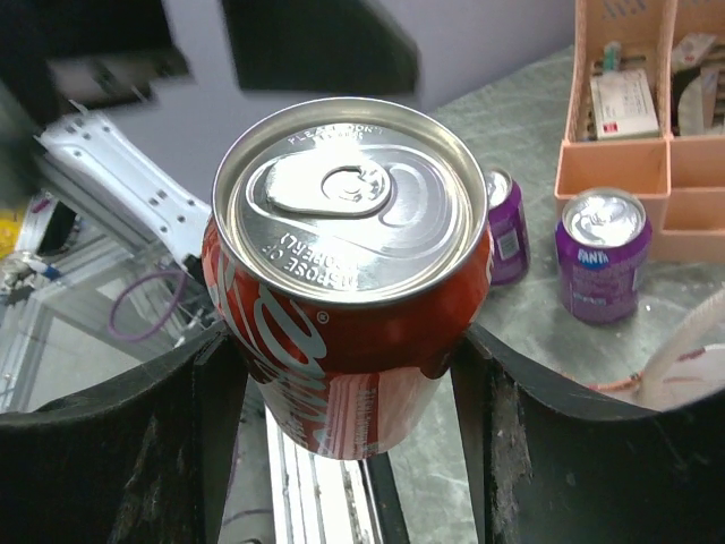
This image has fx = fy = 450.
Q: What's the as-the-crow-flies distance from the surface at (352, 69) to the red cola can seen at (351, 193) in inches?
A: 2.2 in
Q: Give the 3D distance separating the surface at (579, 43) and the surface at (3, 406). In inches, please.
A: 35.0 in
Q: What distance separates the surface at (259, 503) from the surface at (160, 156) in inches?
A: 19.6 in
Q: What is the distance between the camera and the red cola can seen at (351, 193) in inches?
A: 3.4 in
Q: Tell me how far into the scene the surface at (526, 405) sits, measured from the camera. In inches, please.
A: 2.9 in
